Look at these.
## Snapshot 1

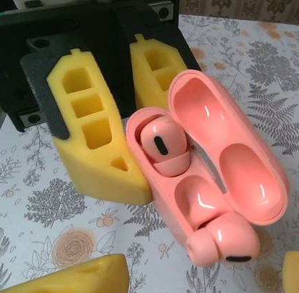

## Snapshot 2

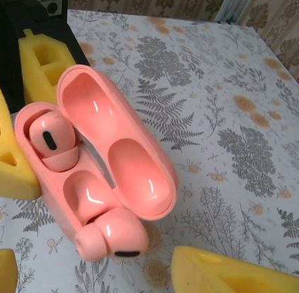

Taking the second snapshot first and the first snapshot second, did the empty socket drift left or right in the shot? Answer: right
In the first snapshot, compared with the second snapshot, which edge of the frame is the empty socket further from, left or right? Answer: left
